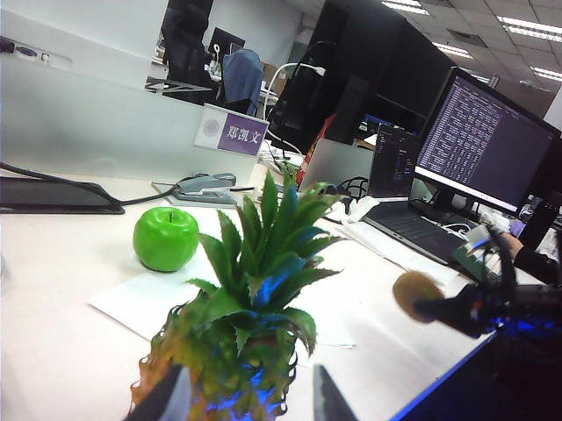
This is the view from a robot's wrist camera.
Q: If the gripper's fingertips can travel only 30 cm, is the apple at [167, 231] within reach? Return a boolean.
A: False
Q: gripper right or left of the pineapple at [234, 335]?
A: Right.
Q: quick one: in the image, would the apple at [167, 231] go down or up to get to the pineapple at [234, 335]?
A: Down.
Q: When the pineapple at [234, 335] is the comparison point, does the apple at [167, 231] sit farther from the camera or closer to it?
A: Farther.
